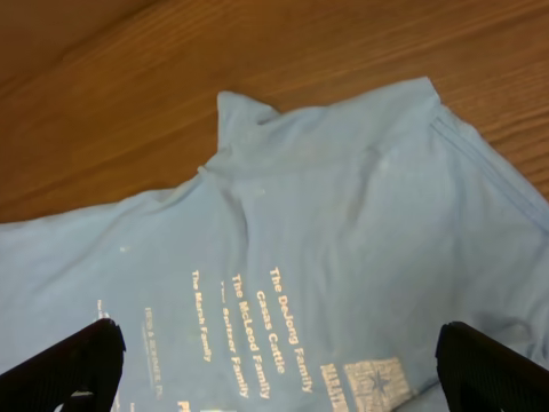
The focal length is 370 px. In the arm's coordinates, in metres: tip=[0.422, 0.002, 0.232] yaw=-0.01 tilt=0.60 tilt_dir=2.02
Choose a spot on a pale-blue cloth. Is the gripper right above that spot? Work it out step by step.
Pale-blue cloth: at (355, 232)
Spot straight below the gripper: (359, 273)
Gap right in the image ≈ -0.003 m
Gap up in the image ≈ 0.036 m
Image right, in the arm's axes = (cos(yaw), sin(yaw)) = (cos(-0.01), sin(-0.01)) = (1.000, -0.010)
Image up, in the arm's axes = (-sin(yaw), cos(yaw)) = (0.010, 1.000)
Move = gap right × image right + gap up × image up = -0.003 × (1.000, -0.010) + 0.036 × (0.010, 1.000) = (-0.003, 0.036) m
New position = tip + move = (0.422, 0.002) + (-0.003, 0.036) = (0.419, 0.038) m
Length of the move = √((-0.003)² + 0.036²) = 0.036 m
Lined up (within 0.02 m)? 0.036 ≥ 0.02, so no
